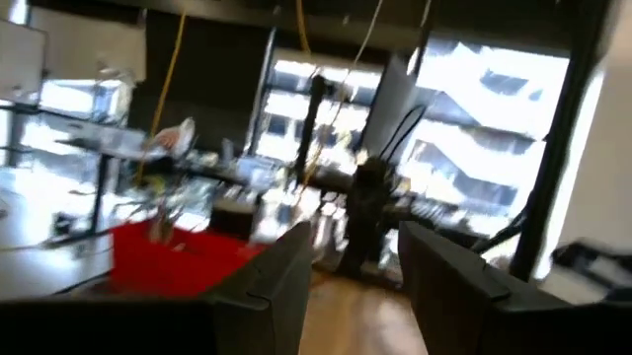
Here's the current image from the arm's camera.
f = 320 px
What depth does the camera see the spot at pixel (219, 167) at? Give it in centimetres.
Approximately 236.6 cm.
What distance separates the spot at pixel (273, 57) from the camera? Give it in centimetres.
Approximately 328.3 cm.
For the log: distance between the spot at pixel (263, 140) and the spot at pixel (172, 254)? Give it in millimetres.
Approximately 2972 mm.
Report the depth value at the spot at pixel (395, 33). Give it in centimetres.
Approximately 289.1 cm.
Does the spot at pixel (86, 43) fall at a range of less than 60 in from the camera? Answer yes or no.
No.
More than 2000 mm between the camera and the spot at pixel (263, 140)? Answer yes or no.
Yes.
